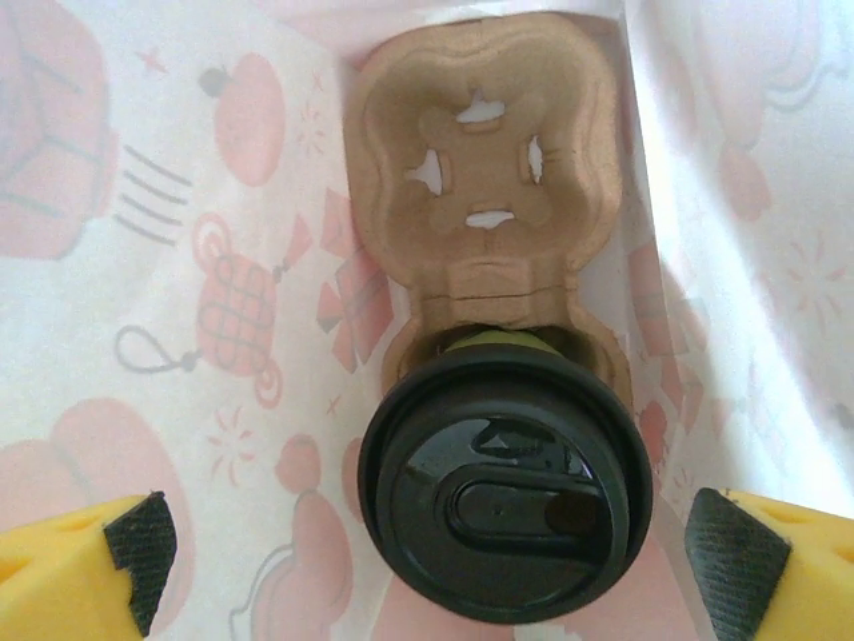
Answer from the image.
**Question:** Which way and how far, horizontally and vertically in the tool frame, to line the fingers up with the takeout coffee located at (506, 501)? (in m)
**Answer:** 0.022 m to the right, 0.038 m down.

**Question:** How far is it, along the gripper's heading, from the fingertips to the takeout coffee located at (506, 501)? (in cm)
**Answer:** 4.3 cm.

